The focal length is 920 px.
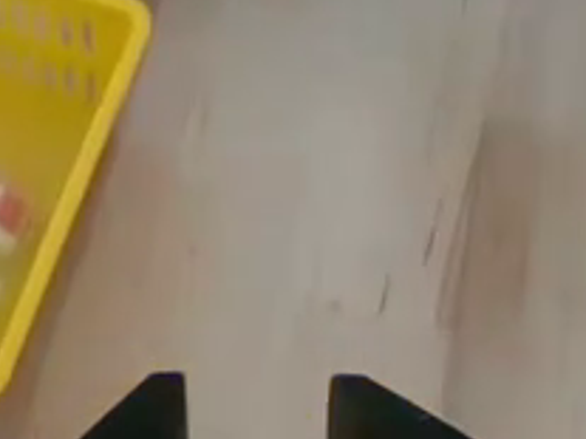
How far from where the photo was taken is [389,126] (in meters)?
0.300

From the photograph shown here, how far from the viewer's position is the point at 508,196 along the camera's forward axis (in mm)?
296

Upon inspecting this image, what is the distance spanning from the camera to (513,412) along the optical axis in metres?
0.274

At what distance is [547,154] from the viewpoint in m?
0.303

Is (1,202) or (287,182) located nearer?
(1,202)

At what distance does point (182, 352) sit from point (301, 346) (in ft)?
0.116

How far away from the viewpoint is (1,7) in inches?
9.87

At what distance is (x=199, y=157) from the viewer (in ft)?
0.950

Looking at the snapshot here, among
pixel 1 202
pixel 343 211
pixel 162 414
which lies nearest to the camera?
pixel 162 414

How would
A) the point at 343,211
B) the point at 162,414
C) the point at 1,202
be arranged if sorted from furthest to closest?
the point at 343,211 → the point at 1,202 → the point at 162,414

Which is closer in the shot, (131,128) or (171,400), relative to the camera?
(171,400)

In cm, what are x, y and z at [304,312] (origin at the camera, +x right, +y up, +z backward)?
(0.2, -2.8, -27.7)

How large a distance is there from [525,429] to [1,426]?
15.2 centimetres

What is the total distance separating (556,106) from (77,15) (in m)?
0.156

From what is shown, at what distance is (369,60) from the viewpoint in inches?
12.08

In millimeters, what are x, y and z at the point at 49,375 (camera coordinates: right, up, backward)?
(-72, -46, -262)

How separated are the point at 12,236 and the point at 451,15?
0.161 meters

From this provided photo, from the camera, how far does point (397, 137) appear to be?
0.981 feet

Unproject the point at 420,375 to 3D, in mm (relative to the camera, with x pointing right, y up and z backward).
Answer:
(36, -46, -275)

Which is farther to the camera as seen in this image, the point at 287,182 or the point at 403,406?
the point at 287,182

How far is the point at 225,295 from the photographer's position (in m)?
0.276

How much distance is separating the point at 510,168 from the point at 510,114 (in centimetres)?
1.9

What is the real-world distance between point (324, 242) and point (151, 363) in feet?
0.212
